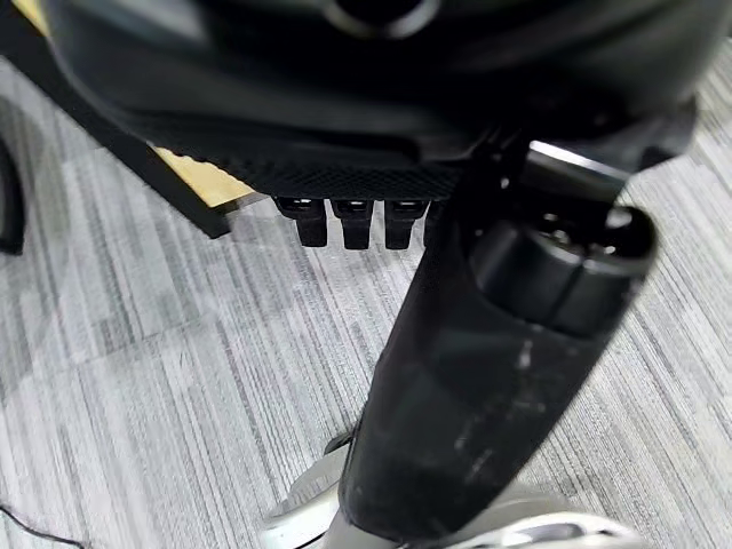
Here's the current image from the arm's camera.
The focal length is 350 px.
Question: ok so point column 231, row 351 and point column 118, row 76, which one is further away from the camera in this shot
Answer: Point column 231, row 351

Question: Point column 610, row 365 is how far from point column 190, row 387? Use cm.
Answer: 70.1 centimeters

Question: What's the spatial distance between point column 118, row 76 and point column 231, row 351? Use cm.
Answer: 60.6 centimeters

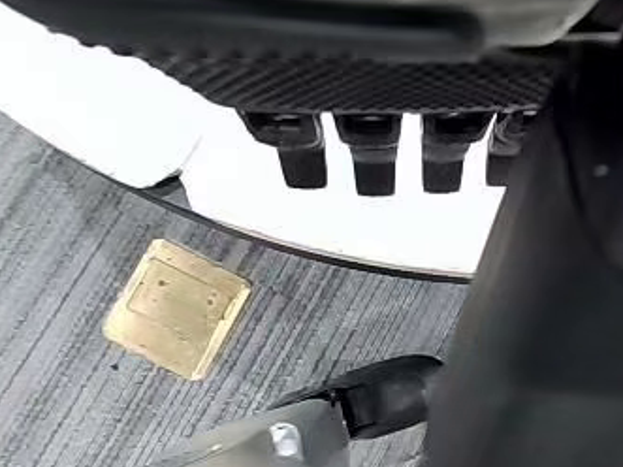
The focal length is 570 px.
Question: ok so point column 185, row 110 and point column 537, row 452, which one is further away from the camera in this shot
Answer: Point column 185, row 110

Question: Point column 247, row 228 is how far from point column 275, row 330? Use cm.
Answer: 38.9 centimeters

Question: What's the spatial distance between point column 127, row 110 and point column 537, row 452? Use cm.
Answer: 21.8 centimeters

